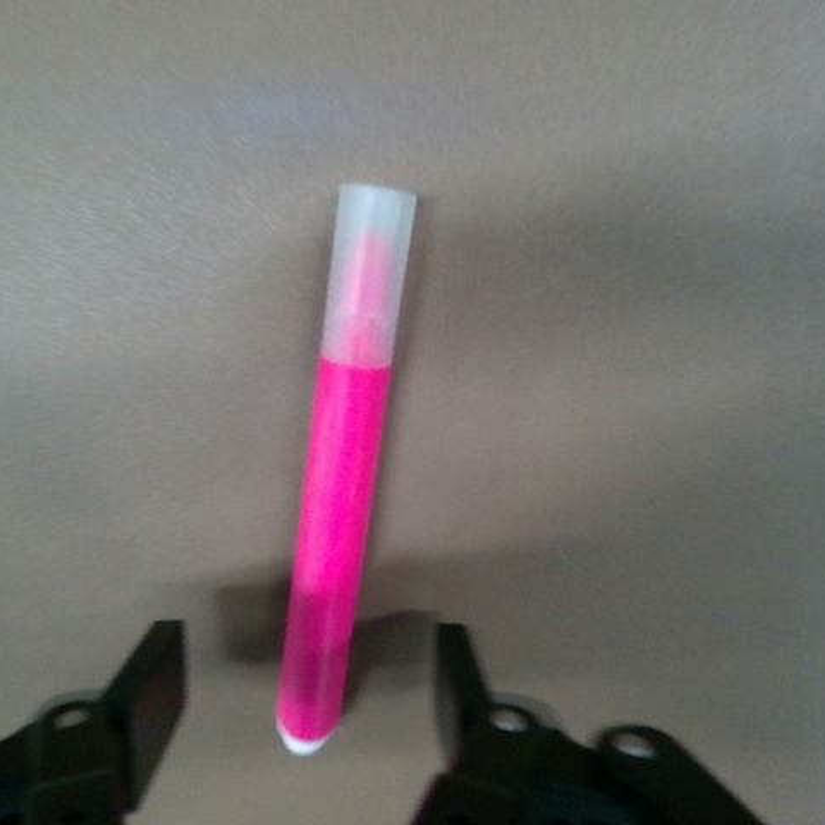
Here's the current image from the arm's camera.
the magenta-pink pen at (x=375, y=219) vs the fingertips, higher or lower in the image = higher
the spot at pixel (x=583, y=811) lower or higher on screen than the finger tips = lower
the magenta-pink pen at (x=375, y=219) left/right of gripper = right
